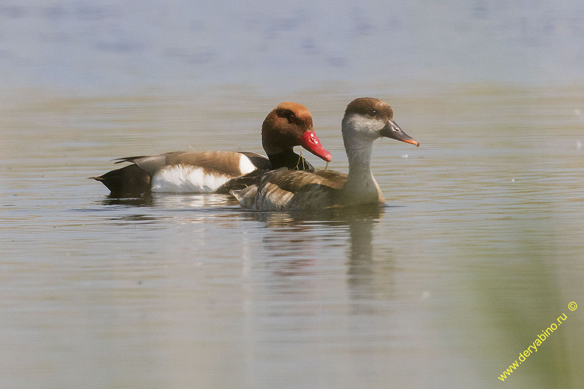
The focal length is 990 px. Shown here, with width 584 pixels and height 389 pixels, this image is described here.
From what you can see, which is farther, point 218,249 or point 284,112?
point 284,112

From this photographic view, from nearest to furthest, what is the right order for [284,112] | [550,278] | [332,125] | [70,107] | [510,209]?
[550,278], [510,209], [284,112], [332,125], [70,107]

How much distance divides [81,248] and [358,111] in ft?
11.3

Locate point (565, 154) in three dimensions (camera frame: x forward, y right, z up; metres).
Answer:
(13.94, 3.85, 0.56)

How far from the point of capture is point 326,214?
1004 cm

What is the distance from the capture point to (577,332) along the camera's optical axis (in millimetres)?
1601

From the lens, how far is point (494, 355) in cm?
155

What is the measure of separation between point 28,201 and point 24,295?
5.10 metres

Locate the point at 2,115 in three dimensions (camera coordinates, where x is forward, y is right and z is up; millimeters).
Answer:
(21594, -6307, 1710)

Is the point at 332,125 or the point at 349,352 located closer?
the point at 349,352

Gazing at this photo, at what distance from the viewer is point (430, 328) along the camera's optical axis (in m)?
4.96

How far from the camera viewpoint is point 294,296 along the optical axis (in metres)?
6.09

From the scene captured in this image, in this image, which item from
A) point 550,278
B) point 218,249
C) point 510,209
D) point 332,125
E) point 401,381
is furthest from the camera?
point 332,125

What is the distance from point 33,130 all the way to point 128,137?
2.77 meters

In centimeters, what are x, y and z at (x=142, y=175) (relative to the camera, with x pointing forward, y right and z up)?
(1299, -196, 25)

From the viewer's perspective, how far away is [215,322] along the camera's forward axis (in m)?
5.38

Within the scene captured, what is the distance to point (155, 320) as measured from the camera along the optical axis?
216 inches

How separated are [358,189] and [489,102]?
11504 millimetres

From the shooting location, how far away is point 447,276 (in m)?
5.99

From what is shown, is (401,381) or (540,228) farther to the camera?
(401,381)

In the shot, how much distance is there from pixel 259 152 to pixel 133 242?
701 cm

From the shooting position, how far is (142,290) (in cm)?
650

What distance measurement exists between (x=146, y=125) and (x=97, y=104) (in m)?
5.08
